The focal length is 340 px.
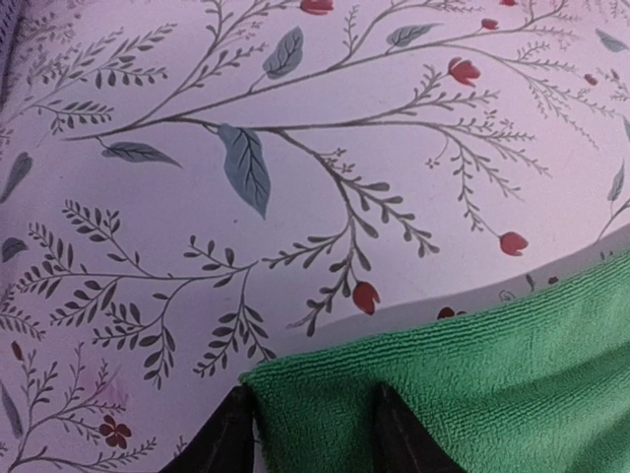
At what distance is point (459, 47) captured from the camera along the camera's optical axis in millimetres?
125

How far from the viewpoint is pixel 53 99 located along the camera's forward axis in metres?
0.134

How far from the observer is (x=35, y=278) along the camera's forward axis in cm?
11.2

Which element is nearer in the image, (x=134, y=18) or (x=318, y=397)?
(x=318, y=397)

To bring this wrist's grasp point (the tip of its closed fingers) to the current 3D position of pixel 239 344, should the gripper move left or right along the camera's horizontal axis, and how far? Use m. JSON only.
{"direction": "left", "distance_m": 0.024}

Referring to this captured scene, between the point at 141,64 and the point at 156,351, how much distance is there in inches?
5.04

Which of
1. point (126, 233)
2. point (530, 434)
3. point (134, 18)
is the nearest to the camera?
point (530, 434)

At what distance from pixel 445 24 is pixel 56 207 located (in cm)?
19.6

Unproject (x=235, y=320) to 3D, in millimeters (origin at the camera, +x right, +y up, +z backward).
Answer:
(-25, -29, -105)

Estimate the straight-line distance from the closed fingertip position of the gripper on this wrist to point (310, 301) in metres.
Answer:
0.032

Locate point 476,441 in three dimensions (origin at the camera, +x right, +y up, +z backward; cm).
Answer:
(5.3, -6.7, -8.4)

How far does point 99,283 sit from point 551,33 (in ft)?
0.808

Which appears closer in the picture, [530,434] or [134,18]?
[530,434]

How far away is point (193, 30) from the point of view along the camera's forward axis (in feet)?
0.444

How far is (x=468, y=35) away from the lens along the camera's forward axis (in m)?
0.126

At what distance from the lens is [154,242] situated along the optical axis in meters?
0.113

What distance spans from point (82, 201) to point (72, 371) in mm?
71

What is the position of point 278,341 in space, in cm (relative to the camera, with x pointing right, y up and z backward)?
(-1.1, -3.5, -10.3)

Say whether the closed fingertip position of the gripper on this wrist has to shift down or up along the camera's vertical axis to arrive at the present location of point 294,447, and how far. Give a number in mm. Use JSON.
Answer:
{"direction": "down", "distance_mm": 17}

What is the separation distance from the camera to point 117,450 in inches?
3.76

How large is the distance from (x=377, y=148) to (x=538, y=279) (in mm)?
76

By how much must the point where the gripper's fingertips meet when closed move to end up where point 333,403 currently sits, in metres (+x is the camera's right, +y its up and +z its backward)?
(0.006, -0.001, 0.000)

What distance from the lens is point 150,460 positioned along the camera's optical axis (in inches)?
3.72

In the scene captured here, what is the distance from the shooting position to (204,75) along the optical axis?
0.128m

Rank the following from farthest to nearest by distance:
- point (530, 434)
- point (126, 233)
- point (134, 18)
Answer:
point (134, 18)
point (126, 233)
point (530, 434)

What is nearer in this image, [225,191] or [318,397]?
[318,397]

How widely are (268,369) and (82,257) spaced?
86 millimetres
